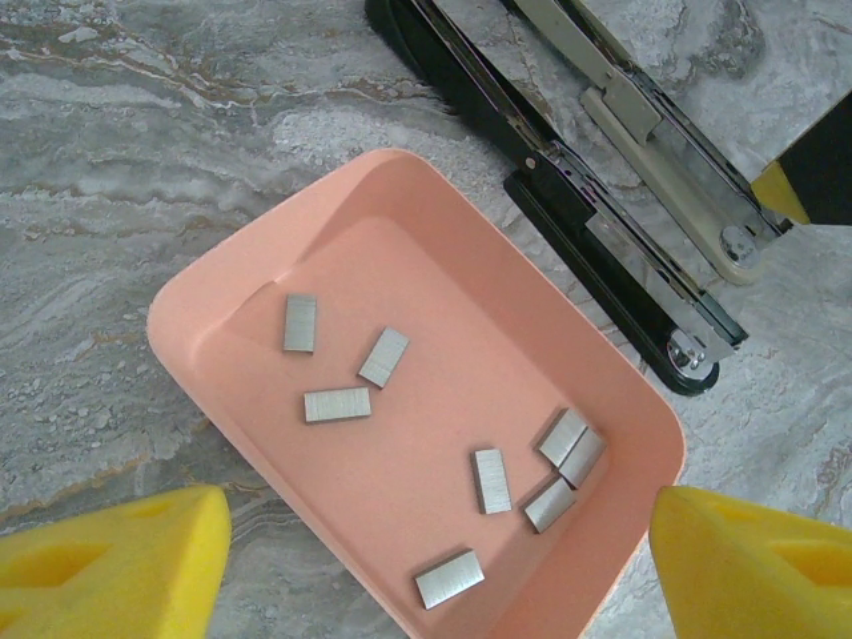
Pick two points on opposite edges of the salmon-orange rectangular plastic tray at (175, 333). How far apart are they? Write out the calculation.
True size ≈ 18.3 cm
Opposite edges: (260, 217), (606, 594)
Size in pixels = √((606 - 260)² + (594 - 217)²) = 512 px
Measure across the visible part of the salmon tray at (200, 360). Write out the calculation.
True size ≈ 18.2 cm
Opposite edges: (260, 217), (606, 594)
Size in pixels = √((606 - 260)² + (594 - 217)²) = 512 px
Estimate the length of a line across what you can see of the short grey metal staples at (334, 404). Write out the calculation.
True size ≈ 2.6 cm
Opposite edges: (305, 408), (369, 401)
Size in pixels = √((369 - 305)² + (408 - 401)²) = 64 px
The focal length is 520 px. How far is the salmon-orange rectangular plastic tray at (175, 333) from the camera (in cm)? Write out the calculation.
Distance = focal length · true size / size in pixels = 520 · 18.3 / 512 = 18.6 cm
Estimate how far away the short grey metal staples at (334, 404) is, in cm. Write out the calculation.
Distance = focal length · true size / size in pixels = 520 · 2.6 / 64 = 21.1 cm
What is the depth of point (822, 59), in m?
0.42
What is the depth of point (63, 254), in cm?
21.0
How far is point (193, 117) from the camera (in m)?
0.25
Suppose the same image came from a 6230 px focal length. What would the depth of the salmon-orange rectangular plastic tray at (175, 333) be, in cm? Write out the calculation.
Distance = focal length · true size / size in pixels = 6230 · 18.3 / 512 = 222.7 cm
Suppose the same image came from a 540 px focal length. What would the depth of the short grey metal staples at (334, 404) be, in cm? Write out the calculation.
Distance = focal length · true size / size in pixels = 540 · 2.6 / 64 = 21.9 cm
